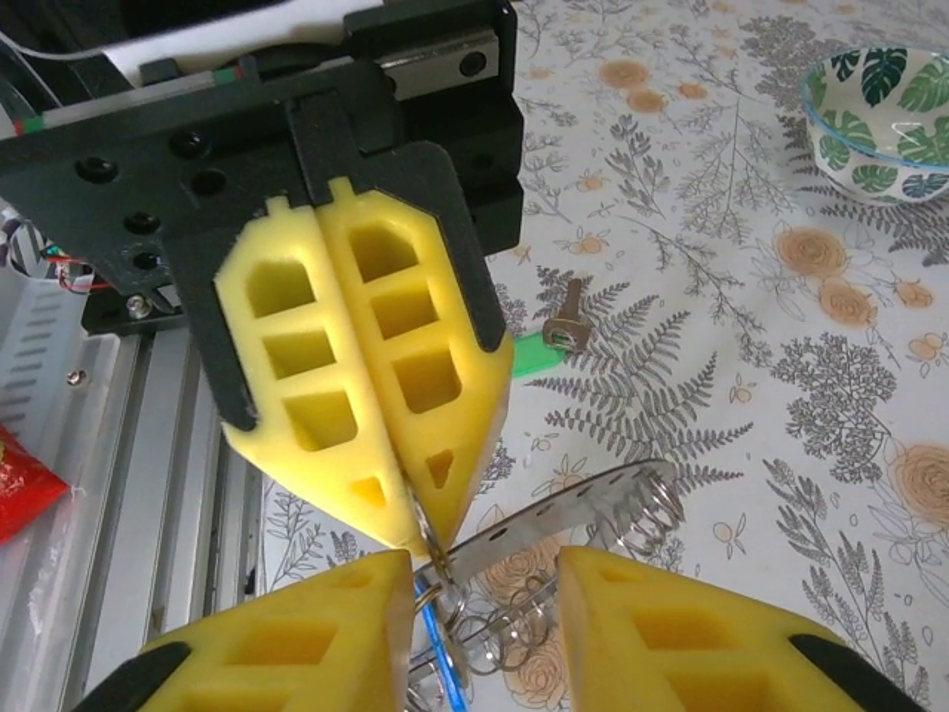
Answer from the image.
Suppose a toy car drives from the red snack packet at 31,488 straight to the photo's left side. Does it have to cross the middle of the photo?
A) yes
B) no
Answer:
B)
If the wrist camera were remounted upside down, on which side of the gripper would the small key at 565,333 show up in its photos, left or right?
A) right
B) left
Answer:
B)
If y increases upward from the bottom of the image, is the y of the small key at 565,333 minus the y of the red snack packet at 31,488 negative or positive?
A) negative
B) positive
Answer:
B)
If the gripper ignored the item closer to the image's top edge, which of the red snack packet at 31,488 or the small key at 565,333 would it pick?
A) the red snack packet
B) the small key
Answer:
A)
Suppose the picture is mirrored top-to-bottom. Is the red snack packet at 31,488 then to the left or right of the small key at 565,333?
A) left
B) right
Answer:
A)
